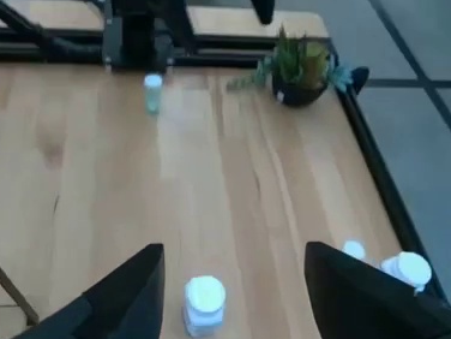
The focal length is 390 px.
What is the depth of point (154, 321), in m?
0.091
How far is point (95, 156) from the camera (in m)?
0.581
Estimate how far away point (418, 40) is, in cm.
242.8
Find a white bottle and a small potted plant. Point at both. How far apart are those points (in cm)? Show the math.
White bottle: at (204, 290), depth ≈ 40.2 cm
Small potted plant: at (302, 67), depth ≈ 63.0 cm
Offset in the image plane ≈ 34.2 cm
Depth offset = 63.0 − 40.2 = 22.8 cm
Straight-line distance = √(offset in the image plane² + depth offset²) = √(34.2² + 22.8²) = 41.1 cm
